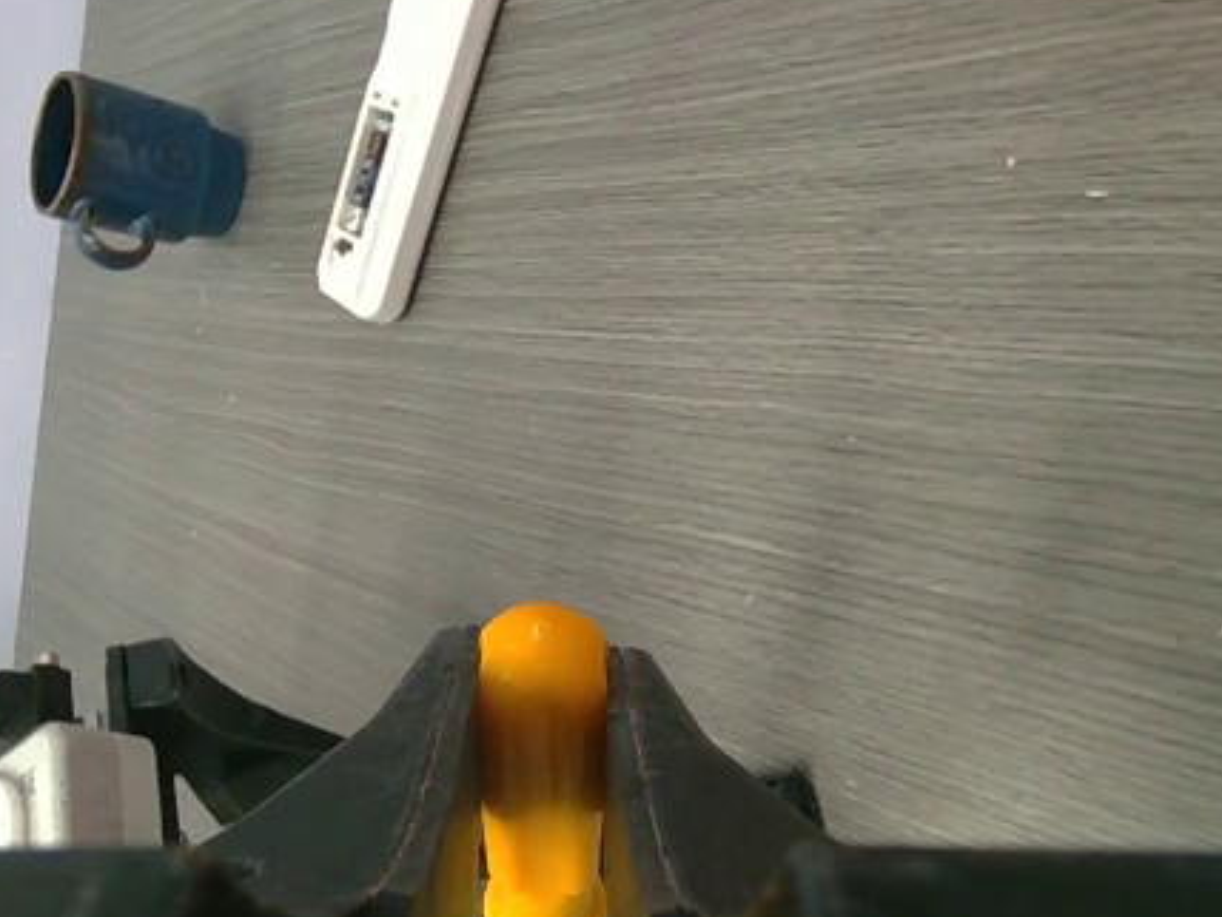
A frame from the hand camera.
**Question:** Could a parallel gripper set to 5 centimetres close around the dark blue cup? Return a boolean.
**Answer:** false

**Question:** Estimate the distance between the camera and the handle seen at 121,257. Use centimeters. Reply in plain English.
**Answer:** Roughly 49.1 centimetres from the viewpoint.

